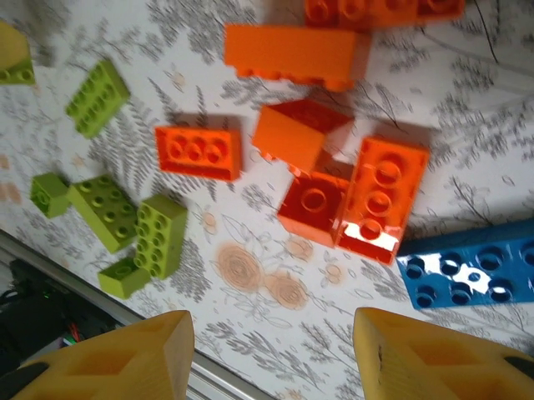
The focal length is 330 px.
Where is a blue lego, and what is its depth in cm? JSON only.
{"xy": [473, 267], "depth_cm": 14.7}
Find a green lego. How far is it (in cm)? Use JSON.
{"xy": [103, 93], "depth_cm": 23.8}
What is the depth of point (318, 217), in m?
0.170
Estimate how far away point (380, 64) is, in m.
0.156
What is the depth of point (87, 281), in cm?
37.1
